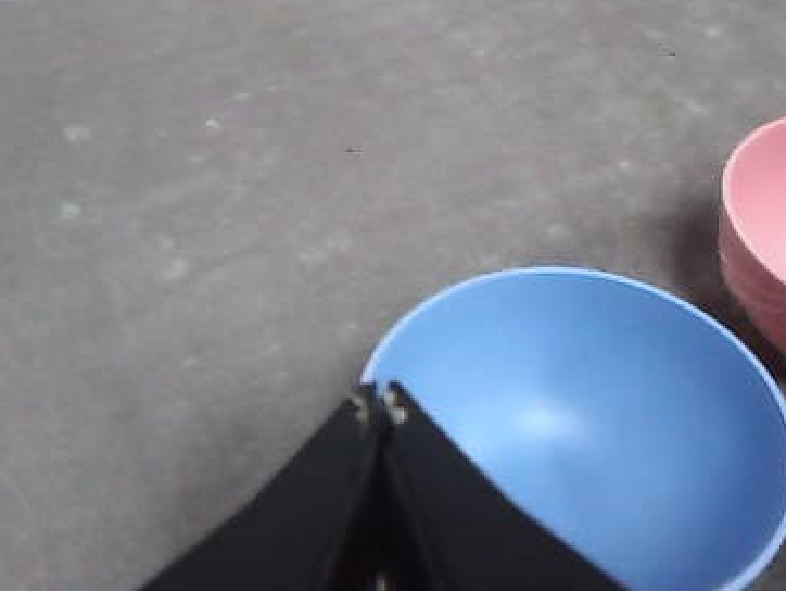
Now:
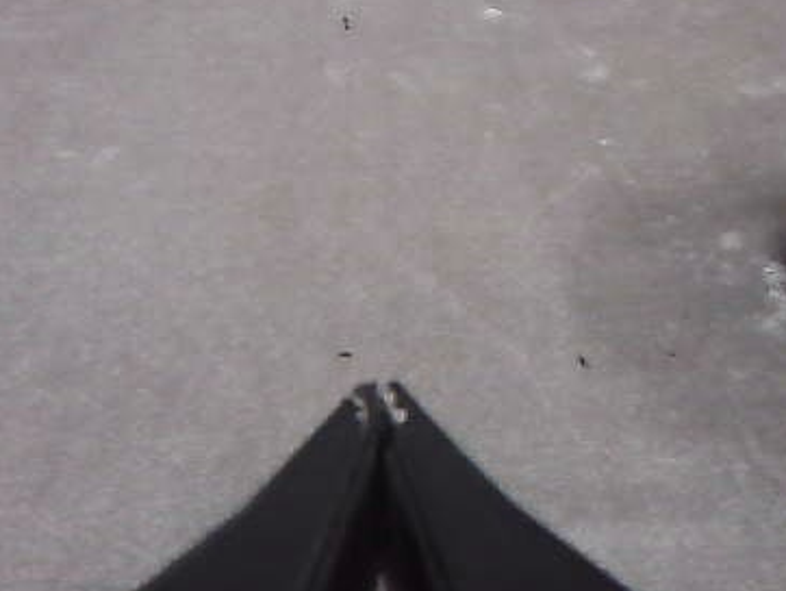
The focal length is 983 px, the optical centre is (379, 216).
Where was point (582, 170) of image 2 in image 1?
[173, 407]
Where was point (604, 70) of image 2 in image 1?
[183, 265]
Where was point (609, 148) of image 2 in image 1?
[193, 371]
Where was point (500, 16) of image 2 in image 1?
[79, 214]
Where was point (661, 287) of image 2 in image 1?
hidden
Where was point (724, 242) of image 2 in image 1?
hidden
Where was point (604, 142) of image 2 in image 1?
[189, 363]
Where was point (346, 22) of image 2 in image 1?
out of view
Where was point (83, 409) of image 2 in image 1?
out of view
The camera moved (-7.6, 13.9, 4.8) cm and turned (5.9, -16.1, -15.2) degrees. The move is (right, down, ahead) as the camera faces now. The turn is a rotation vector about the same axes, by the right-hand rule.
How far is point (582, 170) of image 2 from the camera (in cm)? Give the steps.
In image 1: (173, 407)
Lens distortion: small
Without the rotation = (173, 407) rotated by (-5.9, 16.1, 15.2) degrees = (392, 483)
Disparity in y = 483 - 170 = 313 px
Pixels from centre = 483 - 216 = 267 px
Depth = (focal length * move down - pixels from centre * move ahead) / disparity = (983 * 13.9 - 267 * 4.8) / 313 = (13663.7 - 1281.6) / 313 = 12382.1 / 313 = 39.6 cm
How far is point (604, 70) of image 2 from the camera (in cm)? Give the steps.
In image 1: (183, 265)
Lens distortion: small
Without the rotation = (183, 265) rotated by (-5.9, 16.1, 15.2) degrees = (439, 349)
Disparity in y = 349 - 70 = 279 px
Pixels from centre = 349 - 216 = 133 px
Depth = (focal length * move down - pixels from centre * move ahead) / disparity = (983 * 13.9 - 133 * 4.8) / 279 = (13663.7 - 638.4) / 279 = 13025.3 / 279 = 46.7 cm
